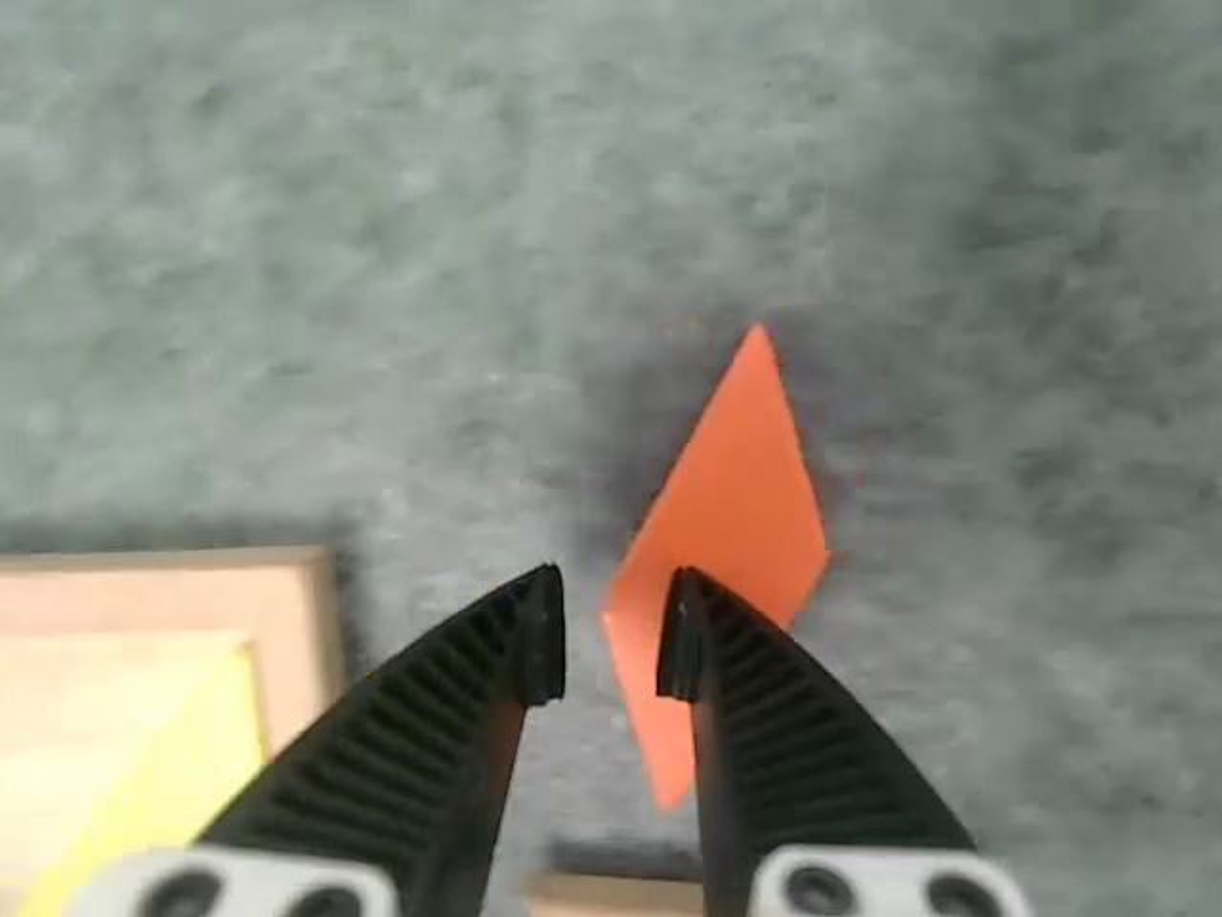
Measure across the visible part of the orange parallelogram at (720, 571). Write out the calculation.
Actual span ≈ 2.7 cm
Edges: (640, 527), (795, 613)
Span in the image = √((795 - 640)² + (613 - 527)²) = 177 px
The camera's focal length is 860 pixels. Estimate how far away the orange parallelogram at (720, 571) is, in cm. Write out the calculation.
Distance from the camera = focal length · actual span / span in the image = 860 · 2.7 / 177 = 13.1 cm
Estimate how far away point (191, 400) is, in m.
0.14
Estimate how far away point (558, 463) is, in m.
0.13
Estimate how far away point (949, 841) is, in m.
0.08
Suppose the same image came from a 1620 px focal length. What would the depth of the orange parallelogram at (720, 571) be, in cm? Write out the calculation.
Distance from the camera = focal length · actual span / span in the image = 1620 · 2.7 / 177 = 24.7 cm
